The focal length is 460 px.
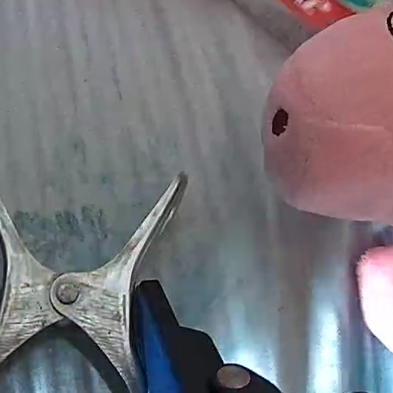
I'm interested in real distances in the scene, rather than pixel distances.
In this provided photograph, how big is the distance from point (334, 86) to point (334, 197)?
0.078ft

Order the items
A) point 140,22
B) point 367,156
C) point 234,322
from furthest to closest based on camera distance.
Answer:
point 140,22 → point 234,322 → point 367,156

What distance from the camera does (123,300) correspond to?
0.112 meters

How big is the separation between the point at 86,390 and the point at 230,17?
0.146m

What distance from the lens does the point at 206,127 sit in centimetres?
15.2

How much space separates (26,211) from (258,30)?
4.63 inches

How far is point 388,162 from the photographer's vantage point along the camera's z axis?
89 millimetres

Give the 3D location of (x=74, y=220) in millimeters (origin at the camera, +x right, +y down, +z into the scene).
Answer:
(-35, 7, 126)

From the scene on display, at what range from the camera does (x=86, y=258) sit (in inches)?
4.88

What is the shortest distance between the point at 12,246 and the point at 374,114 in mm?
92

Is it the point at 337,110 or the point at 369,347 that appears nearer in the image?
the point at 337,110

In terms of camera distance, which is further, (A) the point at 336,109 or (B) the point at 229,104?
(B) the point at 229,104

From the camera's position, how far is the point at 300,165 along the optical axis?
10.2 cm

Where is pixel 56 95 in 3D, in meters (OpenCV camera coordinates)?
(-0.044, -0.033, 0.139)

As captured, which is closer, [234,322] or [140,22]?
[234,322]

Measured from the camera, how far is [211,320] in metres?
0.131

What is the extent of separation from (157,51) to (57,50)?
3.6 cm

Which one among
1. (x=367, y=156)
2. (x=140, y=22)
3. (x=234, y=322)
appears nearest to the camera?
(x=367, y=156)

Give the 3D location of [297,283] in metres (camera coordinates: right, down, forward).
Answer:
(0.034, 0.028, 0.144)

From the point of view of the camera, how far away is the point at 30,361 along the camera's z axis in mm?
109

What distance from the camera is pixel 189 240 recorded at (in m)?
0.137

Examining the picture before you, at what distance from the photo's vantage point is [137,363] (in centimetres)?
10.6

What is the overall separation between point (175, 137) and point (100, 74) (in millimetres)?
33
